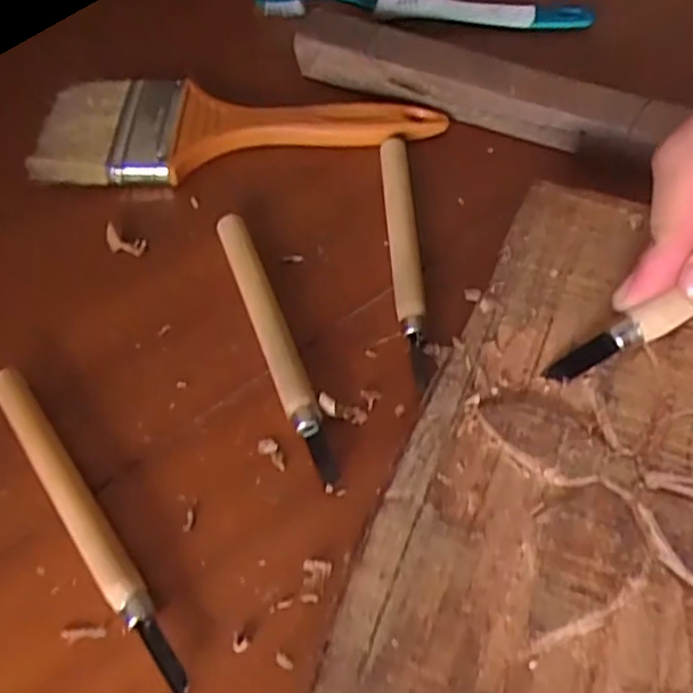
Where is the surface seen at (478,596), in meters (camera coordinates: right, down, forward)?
(0.032, 0.062, 0.167)

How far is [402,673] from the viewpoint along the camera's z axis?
157mm

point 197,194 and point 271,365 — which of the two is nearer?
point 271,365

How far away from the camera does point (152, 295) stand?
0.906 feet

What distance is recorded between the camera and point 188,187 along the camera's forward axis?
31.1 cm

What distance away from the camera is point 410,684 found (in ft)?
0.509

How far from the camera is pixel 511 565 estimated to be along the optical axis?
6.74 inches

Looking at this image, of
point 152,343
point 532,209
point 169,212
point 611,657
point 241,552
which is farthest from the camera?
point 169,212

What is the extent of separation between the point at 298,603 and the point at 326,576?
0.012 m

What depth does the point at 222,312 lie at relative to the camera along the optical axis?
266 millimetres

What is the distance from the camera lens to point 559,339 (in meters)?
0.208

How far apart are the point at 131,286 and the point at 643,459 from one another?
0.668 ft

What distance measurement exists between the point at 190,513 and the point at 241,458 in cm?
2.5

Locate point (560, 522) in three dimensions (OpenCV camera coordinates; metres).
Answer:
(0.055, 0.046, 0.175)

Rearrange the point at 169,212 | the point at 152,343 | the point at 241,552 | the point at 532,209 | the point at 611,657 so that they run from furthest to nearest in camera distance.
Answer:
1. the point at 169,212
2. the point at 152,343
3. the point at 532,209
4. the point at 241,552
5. the point at 611,657

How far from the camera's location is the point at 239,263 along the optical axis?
0.273 m

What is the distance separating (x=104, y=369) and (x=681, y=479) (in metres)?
0.198

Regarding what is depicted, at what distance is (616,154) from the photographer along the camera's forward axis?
298mm

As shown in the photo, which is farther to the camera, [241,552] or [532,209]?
[532,209]

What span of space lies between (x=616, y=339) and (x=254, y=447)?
12.2cm

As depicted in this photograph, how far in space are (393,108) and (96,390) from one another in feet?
0.614

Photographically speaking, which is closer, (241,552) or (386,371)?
(241,552)

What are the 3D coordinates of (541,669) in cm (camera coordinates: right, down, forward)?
(4.6, 7.6, 15.8)
